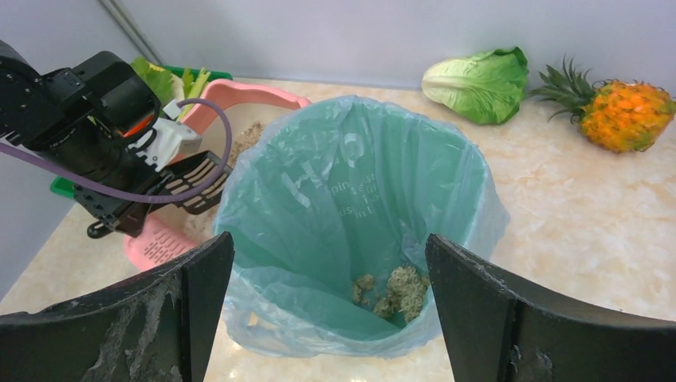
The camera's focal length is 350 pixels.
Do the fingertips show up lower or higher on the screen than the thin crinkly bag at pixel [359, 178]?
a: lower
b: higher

a

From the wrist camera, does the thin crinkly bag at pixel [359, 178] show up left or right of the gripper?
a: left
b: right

b

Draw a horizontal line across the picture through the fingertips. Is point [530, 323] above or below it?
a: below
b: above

a

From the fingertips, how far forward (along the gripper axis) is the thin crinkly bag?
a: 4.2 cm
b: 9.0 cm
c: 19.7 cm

c

